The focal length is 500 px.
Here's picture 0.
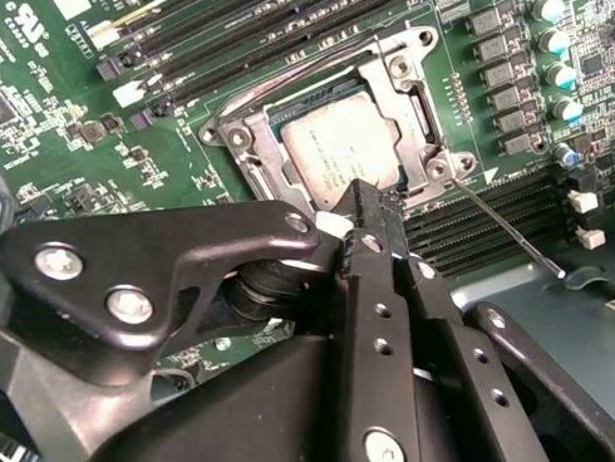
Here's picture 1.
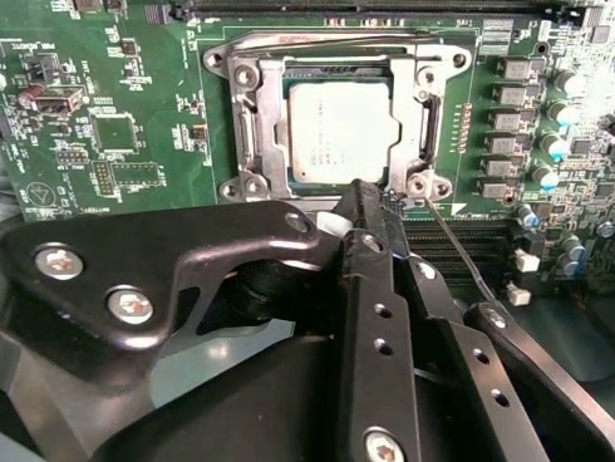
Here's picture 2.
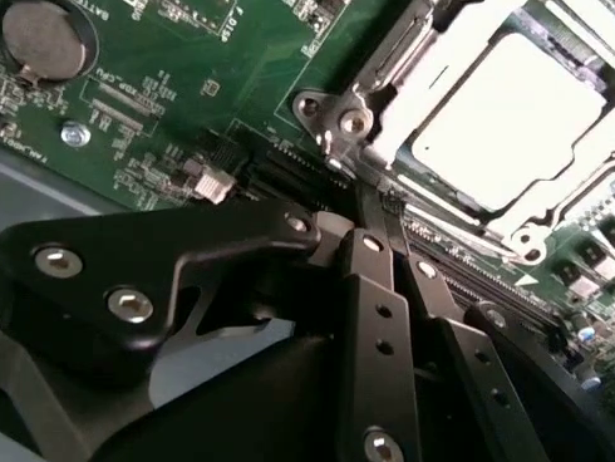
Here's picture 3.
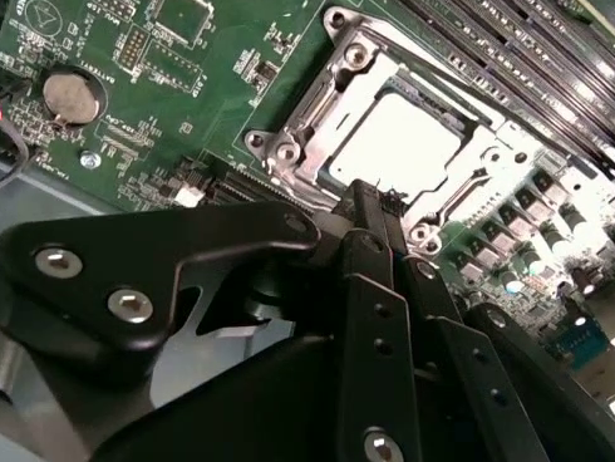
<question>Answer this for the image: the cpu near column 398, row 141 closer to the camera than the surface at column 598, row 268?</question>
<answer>Yes.</answer>
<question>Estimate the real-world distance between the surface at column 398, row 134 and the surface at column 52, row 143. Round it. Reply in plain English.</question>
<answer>The segment joining the surface at column 398, row 134 and the surface at column 52, row 143 has a length of 6 inches.</answer>
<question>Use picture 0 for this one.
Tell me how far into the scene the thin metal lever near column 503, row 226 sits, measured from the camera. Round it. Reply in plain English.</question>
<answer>The z-distance from the camera to the thin metal lever near column 503, row 226 is 9 inches.</answer>
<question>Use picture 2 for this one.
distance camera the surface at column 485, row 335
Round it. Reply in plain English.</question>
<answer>The depth of the surface at column 485, row 335 is 4 inches.</answer>
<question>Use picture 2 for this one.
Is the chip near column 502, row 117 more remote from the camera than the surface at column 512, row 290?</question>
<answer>No.</answer>
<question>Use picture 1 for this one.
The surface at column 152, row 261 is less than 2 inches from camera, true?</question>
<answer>No.</answer>
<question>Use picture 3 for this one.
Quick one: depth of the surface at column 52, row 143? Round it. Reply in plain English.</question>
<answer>Measured from the camera, the surface at column 52, row 143 is 8 inches away.</answer>
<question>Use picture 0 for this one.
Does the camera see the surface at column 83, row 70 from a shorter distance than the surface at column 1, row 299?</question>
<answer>No.</answer>
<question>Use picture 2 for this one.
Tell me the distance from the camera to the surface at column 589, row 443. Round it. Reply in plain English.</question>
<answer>The surface at column 589, row 443 lies at roughly 3 inches from the camera.</answer>
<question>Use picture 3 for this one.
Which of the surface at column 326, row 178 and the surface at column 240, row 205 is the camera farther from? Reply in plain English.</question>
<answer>From the camera's viewpoint, the farther of the surface at column 326, row 178 and the surface at column 240, row 205 is the surface at column 326, row 178.</answer>
